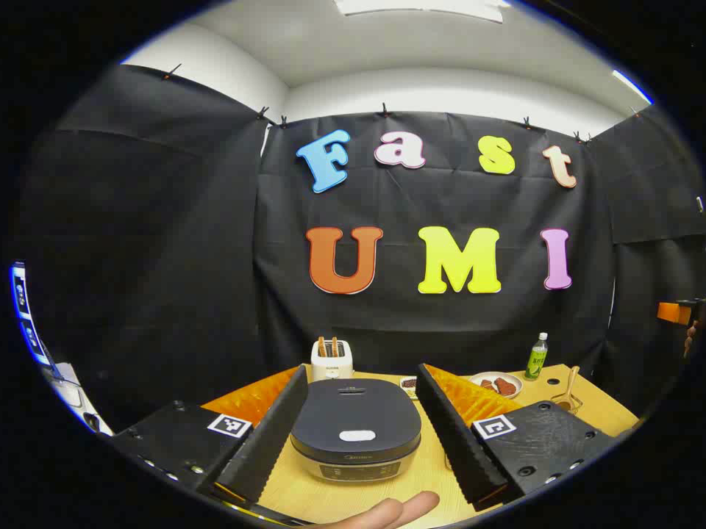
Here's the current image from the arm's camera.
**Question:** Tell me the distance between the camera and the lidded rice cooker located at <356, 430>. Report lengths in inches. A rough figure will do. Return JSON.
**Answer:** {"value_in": 10}

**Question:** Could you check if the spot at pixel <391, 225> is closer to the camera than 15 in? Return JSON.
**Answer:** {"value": false}

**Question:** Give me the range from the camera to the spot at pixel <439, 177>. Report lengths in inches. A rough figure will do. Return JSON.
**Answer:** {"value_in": 34}

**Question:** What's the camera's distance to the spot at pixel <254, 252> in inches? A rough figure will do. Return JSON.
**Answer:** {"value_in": 38}

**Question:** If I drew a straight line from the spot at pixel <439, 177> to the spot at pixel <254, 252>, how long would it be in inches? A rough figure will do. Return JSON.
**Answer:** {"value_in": 34}

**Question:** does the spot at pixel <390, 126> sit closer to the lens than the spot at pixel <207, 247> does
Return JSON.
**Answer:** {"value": false}

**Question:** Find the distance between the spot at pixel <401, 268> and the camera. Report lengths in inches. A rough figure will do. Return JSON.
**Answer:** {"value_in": 35}

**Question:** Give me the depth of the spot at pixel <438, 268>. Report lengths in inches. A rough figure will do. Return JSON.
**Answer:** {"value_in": 34}

